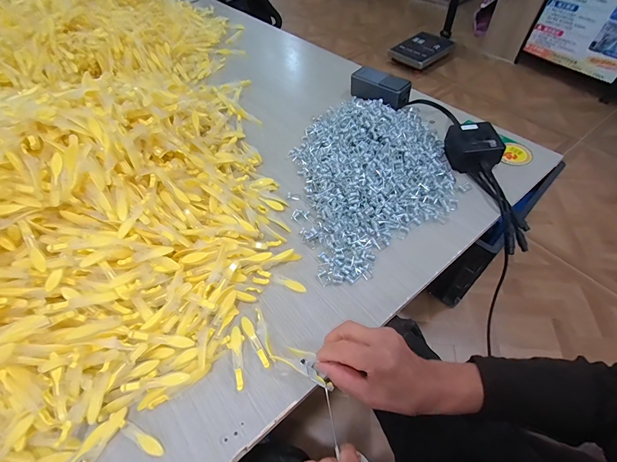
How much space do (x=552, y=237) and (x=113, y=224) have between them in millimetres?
1540

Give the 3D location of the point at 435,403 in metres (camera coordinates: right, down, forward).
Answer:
(0.126, 0.170, 0.307)

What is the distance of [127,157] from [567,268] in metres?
1.492

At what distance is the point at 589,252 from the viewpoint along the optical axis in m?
1.244

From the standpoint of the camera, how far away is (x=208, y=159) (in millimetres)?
564

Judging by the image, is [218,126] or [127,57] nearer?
[218,126]

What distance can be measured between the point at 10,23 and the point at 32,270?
0.797m

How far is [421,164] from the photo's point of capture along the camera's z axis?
1.729ft

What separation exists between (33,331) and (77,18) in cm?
84.2

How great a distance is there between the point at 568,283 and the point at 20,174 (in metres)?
1.584

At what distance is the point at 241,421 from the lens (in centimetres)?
35.4

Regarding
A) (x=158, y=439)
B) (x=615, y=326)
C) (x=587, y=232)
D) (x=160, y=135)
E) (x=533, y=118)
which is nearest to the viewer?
(x=158, y=439)

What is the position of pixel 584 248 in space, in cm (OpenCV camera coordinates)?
(111.8, 7.2, 126.2)

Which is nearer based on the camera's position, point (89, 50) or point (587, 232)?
point (89, 50)

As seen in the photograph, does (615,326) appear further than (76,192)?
Yes

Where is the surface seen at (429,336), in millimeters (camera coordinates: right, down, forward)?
(431, 379, 1112)

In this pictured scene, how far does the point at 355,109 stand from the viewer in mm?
591

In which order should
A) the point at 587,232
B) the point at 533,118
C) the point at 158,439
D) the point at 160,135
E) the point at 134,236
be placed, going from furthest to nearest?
the point at 533,118, the point at 587,232, the point at 160,135, the point at 134,236, the point at 158,439

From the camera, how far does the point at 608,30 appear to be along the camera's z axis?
1.780m

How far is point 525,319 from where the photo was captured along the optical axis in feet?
3.486

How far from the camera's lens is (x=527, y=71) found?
6.649ft

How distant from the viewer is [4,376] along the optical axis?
14.24 inches

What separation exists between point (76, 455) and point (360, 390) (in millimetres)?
317
